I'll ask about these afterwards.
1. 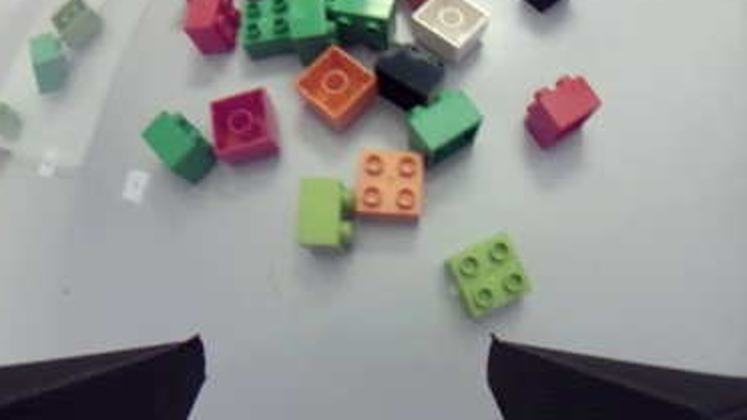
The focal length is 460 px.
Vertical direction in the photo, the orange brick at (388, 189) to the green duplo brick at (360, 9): up.
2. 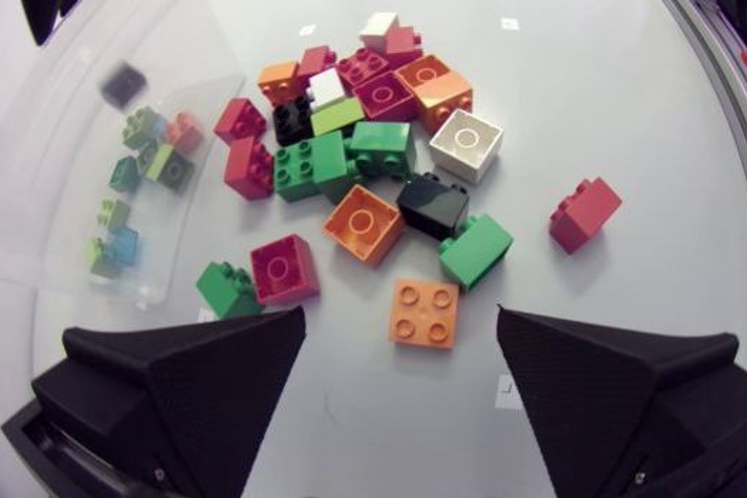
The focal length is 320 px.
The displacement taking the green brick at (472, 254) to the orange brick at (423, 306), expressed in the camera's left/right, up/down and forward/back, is 2.1 centimetres left, 2.5 centimetres down and 0.8 centimetres forward.
